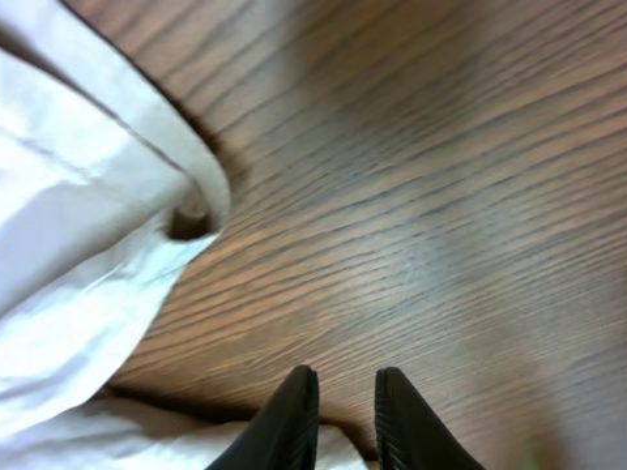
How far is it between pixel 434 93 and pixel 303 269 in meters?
0.10

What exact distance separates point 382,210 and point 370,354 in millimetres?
96

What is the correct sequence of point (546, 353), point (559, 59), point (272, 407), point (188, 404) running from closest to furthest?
point (272, 407) → point (559, 59) → point (546, 353) → point (188, 404)

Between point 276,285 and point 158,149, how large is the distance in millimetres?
86

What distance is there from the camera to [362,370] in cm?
25.3

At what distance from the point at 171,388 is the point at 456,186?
21.5cm

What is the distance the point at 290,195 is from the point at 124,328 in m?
0.11

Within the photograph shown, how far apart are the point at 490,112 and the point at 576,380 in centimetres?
18.4

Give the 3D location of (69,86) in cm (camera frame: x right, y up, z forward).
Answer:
(-9.5, 5.8, 17.3)

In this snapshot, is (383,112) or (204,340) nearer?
(383,112)

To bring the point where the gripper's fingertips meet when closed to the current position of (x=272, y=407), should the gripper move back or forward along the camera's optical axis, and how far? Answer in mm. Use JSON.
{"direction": "back", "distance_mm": 22}

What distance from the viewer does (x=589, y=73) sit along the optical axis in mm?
150

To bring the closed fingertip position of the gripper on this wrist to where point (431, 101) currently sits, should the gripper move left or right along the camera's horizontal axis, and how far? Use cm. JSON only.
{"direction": "right", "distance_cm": 3.9}

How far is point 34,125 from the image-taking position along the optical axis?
0.600 feet

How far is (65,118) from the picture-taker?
7.09 inches

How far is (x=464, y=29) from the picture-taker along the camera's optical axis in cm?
14.7

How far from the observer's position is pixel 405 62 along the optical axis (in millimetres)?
155

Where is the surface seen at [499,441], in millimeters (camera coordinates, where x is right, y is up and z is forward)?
(131, -145, 287)

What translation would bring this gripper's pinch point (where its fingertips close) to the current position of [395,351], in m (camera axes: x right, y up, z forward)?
(0.040, -0.033, 0.148)

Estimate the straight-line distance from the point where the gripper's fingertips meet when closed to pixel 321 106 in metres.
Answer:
0.11

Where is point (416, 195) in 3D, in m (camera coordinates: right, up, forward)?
(0.046, 0.018, 0.185)

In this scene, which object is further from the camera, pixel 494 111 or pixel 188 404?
pixel 188 404

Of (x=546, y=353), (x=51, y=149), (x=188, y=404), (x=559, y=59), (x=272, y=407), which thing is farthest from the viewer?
(x=188, y=404)

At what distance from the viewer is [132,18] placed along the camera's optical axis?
15.7 centimetres

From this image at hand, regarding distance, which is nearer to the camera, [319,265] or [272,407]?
[272,407]

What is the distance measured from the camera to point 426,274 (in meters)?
0.21

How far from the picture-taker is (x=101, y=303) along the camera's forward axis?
0.20 metres
